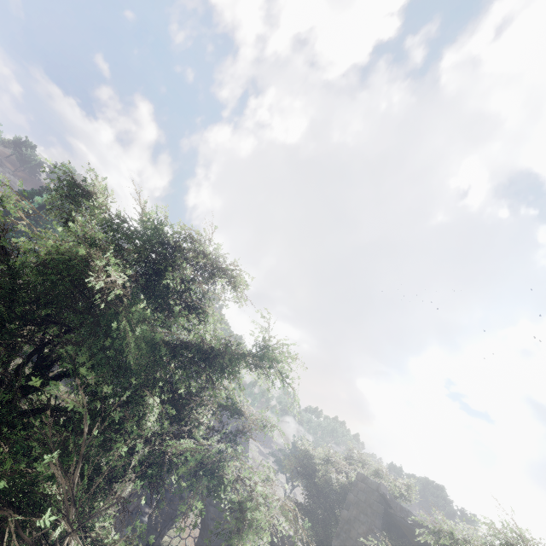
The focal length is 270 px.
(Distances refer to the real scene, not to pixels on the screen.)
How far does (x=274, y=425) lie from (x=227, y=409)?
142 centimetres

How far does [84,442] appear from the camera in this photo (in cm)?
226

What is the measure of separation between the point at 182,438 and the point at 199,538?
10853mm

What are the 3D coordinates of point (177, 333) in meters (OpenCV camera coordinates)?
(-1.37, 0.88, 3.94)

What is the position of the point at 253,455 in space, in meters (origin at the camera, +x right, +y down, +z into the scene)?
(-3.74, 35.49, 53.19)

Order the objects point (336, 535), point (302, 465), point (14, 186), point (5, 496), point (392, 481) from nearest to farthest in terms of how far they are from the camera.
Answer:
point (5, 496), point (336, 535), point (392, 481), point (302, 465), point (14, 186)

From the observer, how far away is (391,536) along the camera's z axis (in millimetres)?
15312

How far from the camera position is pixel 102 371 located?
140 inches

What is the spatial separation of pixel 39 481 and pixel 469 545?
662 centimetres

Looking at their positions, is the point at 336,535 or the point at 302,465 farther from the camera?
the point at 302,465

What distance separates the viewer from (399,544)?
14742 mm

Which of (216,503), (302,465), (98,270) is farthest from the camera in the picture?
(302,465)

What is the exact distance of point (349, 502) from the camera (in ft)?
50.5

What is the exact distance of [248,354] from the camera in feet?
15.1

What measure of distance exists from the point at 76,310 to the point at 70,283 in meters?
1.05

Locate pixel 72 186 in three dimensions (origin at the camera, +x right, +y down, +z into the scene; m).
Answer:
(-3.95, -1.71, 5.39)

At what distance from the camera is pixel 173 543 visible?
14.7m

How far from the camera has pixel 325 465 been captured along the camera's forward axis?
17.0 m

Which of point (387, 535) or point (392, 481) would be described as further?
point (392, 481)

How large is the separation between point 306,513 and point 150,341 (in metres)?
22.2

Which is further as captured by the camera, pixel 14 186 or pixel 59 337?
pixel 14 186

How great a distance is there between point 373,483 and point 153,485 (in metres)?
15.4

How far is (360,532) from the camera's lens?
1390 cm
